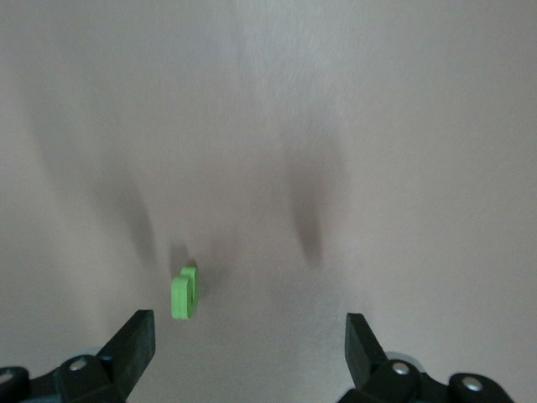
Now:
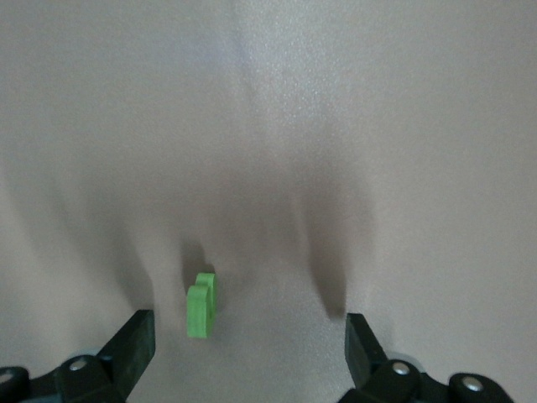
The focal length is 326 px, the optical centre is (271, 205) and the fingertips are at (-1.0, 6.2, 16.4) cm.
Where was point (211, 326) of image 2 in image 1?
[192, 309]
